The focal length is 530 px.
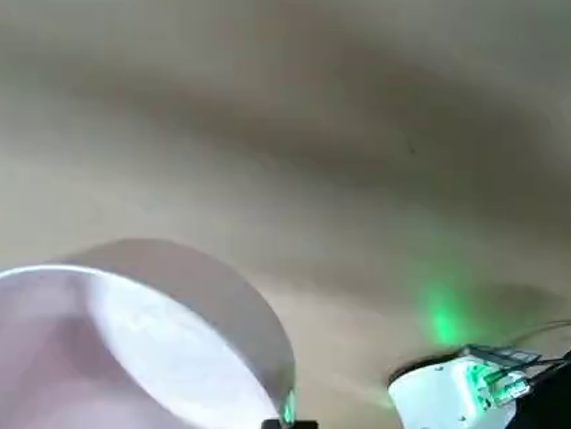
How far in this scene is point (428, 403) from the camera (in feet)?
2.333

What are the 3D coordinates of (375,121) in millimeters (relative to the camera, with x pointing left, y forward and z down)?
(-72, 418, -73)

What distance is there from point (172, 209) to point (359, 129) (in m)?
0.178

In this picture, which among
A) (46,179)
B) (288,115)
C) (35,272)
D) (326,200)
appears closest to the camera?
(35,272)

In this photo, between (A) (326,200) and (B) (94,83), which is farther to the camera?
(A) (326,200)

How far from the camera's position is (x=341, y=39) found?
36.4cm

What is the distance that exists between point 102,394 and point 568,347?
0.786 metres

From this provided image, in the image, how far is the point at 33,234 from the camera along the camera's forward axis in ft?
1.583

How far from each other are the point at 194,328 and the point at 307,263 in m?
0.360

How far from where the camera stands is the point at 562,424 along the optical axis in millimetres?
705

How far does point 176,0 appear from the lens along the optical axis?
1.108ft

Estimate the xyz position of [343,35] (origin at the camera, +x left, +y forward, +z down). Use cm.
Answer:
(-3.9, 36.3, -12.0)

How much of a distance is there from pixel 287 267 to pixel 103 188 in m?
0.200

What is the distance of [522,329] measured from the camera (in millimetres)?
715

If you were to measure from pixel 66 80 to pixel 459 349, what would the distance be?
2.030 ft

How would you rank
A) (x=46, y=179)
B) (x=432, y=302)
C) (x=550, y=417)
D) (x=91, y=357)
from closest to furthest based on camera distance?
(x=91, y=357) → (x=46, y=179) → (x=432, y=302) → (x=550, y=417)

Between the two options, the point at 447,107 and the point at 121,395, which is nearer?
the point at 121,395

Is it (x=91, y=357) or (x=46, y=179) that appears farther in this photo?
(x=46, y=179)

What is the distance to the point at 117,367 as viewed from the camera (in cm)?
21.2

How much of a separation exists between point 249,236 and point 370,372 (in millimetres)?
378

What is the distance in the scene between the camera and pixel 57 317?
193mm

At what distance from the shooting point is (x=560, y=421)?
2.324 ft

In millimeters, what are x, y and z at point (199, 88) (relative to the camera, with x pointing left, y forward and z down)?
(60, 385, -88)
